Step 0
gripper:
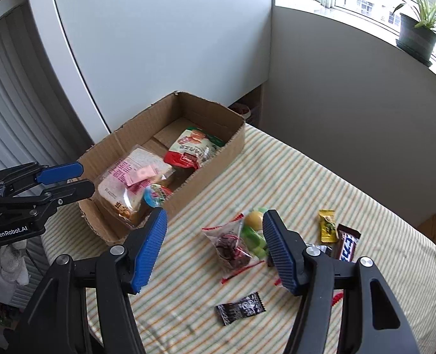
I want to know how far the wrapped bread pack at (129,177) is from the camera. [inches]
9.8 inches
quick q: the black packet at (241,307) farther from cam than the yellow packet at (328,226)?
no
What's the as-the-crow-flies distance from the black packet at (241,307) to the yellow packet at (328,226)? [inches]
6.1 inches
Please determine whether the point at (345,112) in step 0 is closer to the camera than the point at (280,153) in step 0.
no
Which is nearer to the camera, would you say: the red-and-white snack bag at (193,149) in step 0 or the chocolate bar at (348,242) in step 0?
the chocolate bar
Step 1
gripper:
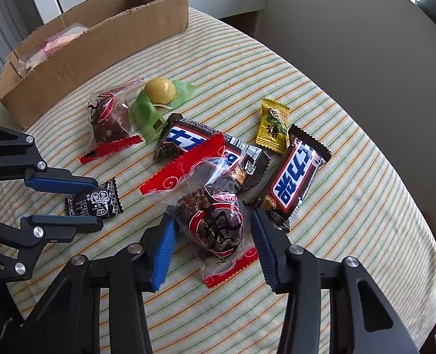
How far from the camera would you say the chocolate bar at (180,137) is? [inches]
5.1 inches
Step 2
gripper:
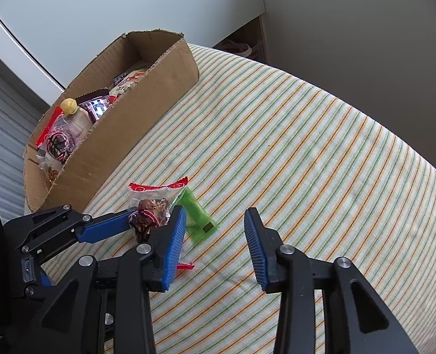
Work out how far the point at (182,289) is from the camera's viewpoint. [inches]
5.5 inches
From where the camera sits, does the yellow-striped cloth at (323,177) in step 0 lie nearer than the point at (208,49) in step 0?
yes
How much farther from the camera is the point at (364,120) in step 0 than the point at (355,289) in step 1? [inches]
18.3 inches
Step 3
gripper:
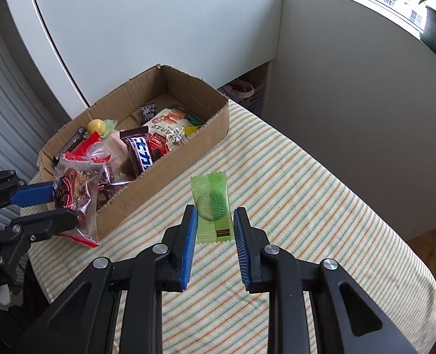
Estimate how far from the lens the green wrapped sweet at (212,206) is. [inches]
4.9 inches
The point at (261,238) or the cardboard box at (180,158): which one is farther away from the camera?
the cardboard box at (180,158)
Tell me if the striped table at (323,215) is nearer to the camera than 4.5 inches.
no
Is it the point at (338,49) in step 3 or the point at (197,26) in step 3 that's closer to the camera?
the point at (197,26) in step 3
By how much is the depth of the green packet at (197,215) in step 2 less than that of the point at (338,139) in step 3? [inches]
18.7 inches
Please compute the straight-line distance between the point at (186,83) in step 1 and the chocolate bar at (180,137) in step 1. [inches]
2.8 inches
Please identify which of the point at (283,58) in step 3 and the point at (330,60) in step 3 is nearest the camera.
the point at (330,60) in step 3
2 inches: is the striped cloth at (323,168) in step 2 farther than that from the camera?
yes
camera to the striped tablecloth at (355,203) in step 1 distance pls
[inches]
5.6 inches
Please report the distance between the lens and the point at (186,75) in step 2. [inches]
7.7 inches
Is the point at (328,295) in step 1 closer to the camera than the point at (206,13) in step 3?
yes
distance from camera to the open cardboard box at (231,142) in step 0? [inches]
10.3 inches
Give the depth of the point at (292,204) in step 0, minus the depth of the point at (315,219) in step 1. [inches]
5.1 inches
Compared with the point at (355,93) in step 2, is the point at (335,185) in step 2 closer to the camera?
yes
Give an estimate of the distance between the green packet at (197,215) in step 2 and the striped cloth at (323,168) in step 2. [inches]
4.3 inches
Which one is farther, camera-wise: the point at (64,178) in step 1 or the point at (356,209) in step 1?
the point at (356,209) in step 1
